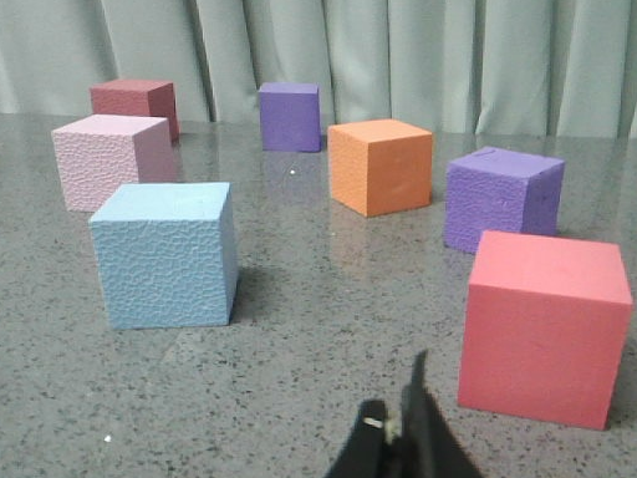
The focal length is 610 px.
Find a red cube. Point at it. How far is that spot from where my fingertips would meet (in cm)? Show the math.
Where the fingertips would meet: at (403, 445), depth ≈ 11.7 cm
Red cube: at (550, 300), depth ≈ 23.4 cm
Ahead = object depth - fingertip depth = 23.4 - 11.7 = 11.7 cm
Right of the fingertips ≈ 5.9 cm
Down from the fingertips ≈ -2.3 cm
Distance = √(ahead² + right² + down²) = √(11.7² + 5.9² + (-2.3)²) = 13.3 cm
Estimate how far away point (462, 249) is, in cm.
41.8
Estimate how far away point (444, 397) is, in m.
0.270
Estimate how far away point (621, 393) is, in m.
0.276
